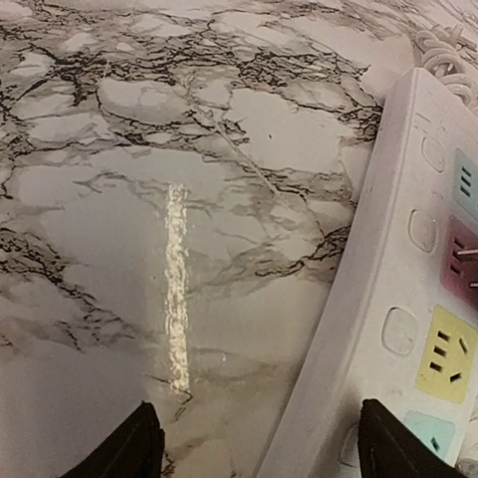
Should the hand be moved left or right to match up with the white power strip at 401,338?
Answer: right
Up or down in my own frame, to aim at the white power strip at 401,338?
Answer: up
